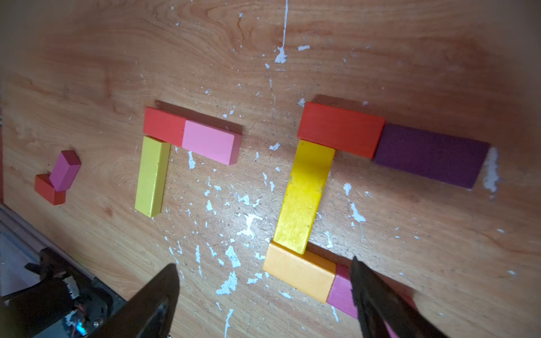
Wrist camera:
Operator: To get the magenta block seen at (68, 163) over to the yellow bar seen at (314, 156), would it have to go right or left in the image?
Robot: right
Operator: To reach where the yellow bar sits, must the magenta block seen at (68, 163) move closer to the camera or farther from the camera?
Robot: closer
Operator: In this gripper camera view, is the yellow bar too wide to fit between fingers that open to 40 millimeters? Yes or no?
Robot: No
